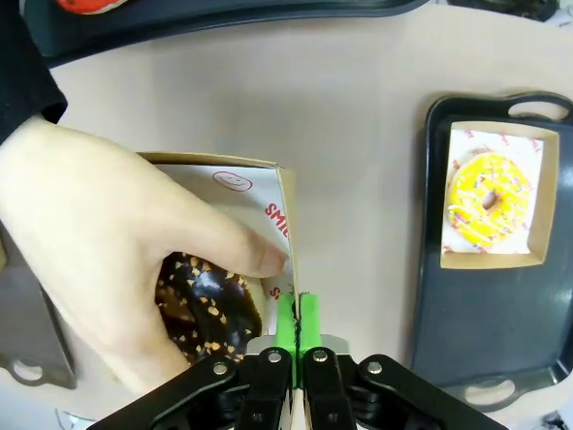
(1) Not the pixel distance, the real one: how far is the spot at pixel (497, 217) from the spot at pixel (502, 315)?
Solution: Estimated: 154 mm.
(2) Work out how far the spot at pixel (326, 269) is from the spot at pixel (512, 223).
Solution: I get 205 mm.
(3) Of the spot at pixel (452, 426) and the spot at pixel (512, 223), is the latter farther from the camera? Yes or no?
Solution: Yes
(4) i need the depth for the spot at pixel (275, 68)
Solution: It's roughly 323 mm from the lens.
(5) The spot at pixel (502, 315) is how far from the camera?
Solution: 372 mm or so.
